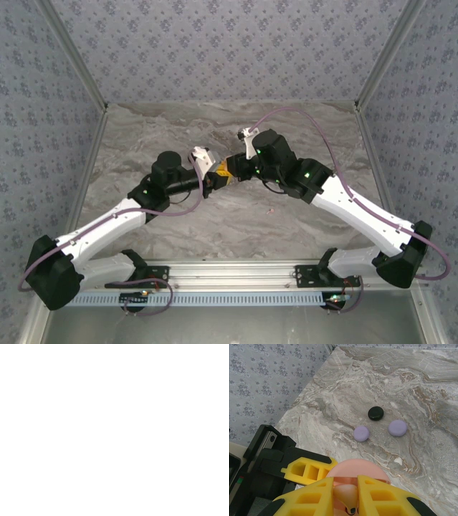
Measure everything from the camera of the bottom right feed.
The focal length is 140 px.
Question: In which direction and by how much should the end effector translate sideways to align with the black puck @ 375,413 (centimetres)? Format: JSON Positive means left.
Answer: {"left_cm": -10}

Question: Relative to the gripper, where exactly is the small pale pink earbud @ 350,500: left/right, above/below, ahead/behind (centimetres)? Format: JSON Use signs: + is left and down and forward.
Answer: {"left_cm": 0, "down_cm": 0, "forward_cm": -1}

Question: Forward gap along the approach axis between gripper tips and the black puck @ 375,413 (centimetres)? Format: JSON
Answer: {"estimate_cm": 34}

